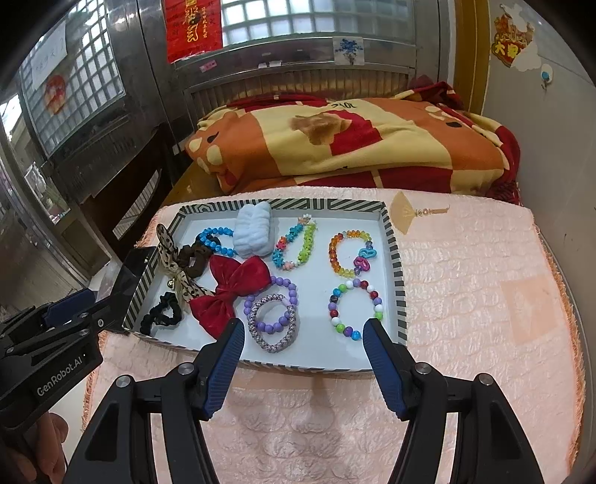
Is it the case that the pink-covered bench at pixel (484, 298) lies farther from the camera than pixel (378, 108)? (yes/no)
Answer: no
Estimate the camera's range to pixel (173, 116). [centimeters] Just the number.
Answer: 49.2
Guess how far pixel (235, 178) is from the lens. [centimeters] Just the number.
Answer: 34.8
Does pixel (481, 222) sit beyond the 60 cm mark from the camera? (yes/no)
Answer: no
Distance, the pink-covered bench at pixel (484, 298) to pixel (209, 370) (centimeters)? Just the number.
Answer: 32.0
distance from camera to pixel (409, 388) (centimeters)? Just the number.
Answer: 6.5
